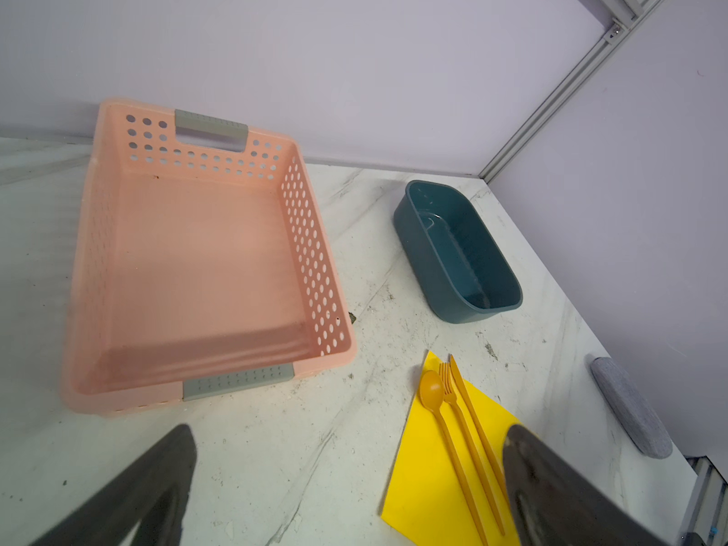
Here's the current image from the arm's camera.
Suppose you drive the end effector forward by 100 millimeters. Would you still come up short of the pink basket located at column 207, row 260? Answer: yes
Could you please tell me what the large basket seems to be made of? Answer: It seems to be made of plastic.
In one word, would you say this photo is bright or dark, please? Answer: Bright
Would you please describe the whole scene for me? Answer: A pink basket with grey handles sits on a white marble-patterned surface, with a dark teal container to its right. Nearer the camera, an orange spoon, fork and a thin stick-like utensil lie on a yellow sheet, and a grey rounded object rests near the right edge. Pale walls stand behind, and dark, blurry gripper fingers show at the bottom.
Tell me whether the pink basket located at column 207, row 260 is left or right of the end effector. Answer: left
